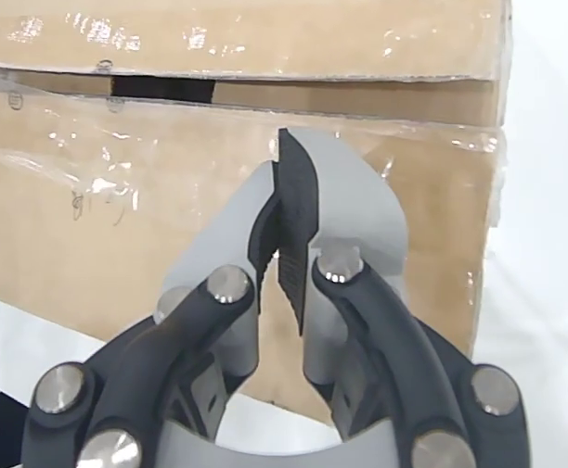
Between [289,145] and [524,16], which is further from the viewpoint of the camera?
[524,16]

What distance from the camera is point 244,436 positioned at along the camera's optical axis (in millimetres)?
381

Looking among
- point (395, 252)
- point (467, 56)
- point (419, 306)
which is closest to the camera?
point (395, 252)

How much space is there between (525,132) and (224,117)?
8.42 inches

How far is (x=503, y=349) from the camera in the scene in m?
0.308

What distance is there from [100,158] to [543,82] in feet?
0.899

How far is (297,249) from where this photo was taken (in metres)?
0.103

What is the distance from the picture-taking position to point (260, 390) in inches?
7.88

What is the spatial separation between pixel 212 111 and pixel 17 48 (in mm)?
109

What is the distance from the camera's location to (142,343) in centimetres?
7.6

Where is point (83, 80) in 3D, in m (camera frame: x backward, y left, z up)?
(-0.213, 0.101, 0.073)

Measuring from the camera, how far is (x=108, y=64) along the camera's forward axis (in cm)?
18.2

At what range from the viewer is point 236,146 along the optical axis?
0.593ft

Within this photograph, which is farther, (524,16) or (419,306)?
(524,16)

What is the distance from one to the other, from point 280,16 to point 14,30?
145 mm

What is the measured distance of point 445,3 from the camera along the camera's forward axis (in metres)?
0.133

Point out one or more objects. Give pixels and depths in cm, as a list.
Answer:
- box (236, 2): 15.9 cm

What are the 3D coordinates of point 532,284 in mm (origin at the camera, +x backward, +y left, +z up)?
(-296, -159, -35)
